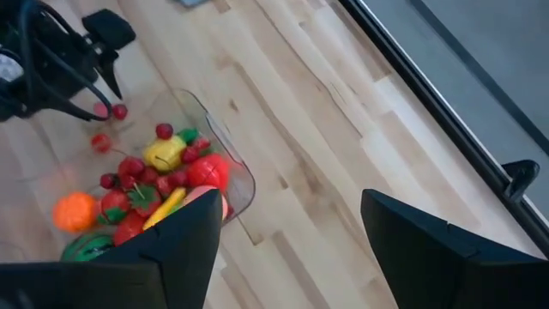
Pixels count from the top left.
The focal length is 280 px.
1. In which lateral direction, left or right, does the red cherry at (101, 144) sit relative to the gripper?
left
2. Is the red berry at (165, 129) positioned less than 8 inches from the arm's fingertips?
No.
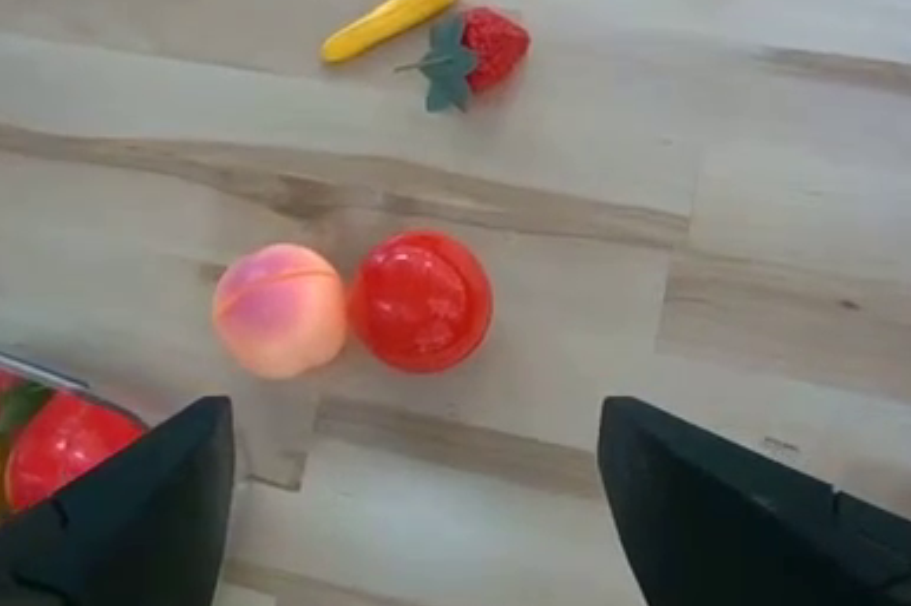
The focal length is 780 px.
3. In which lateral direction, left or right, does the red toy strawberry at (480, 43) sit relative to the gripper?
right
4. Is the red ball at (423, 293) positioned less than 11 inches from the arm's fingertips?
Yes.
